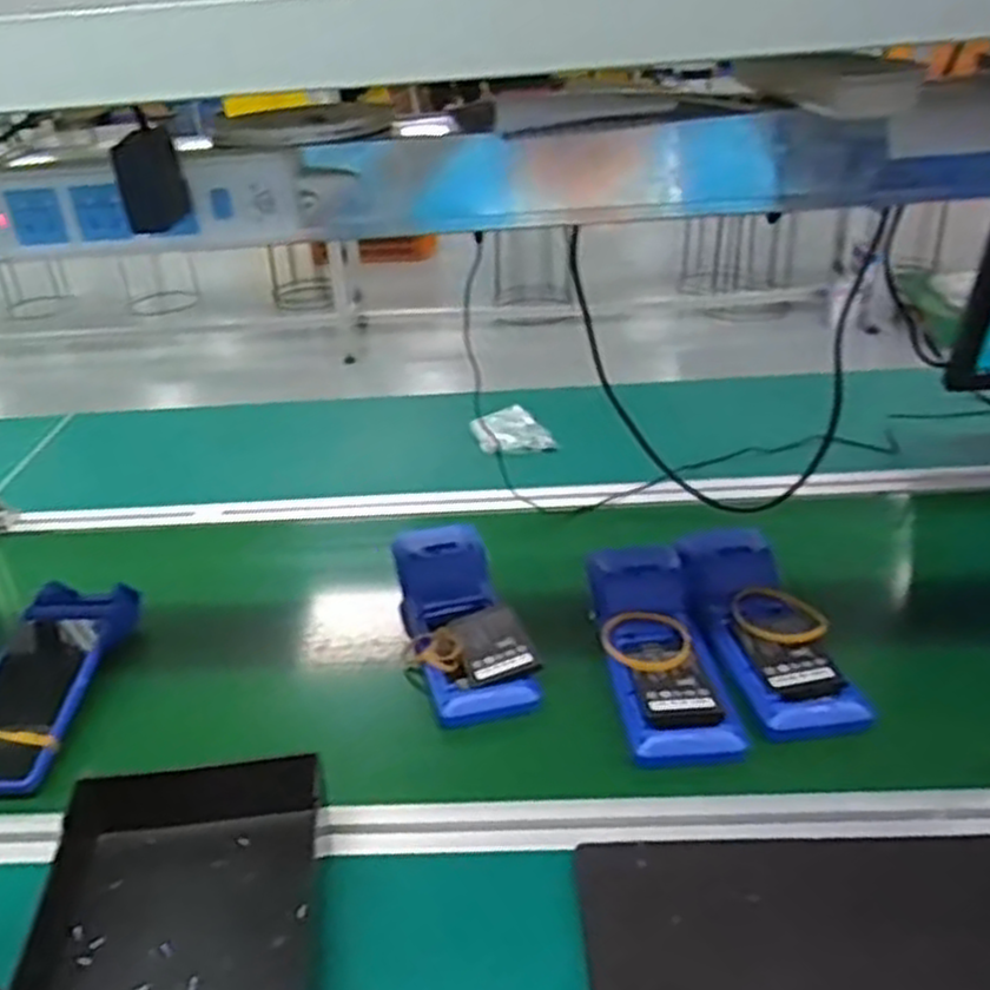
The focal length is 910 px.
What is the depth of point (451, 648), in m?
0.747
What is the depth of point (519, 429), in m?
1.109
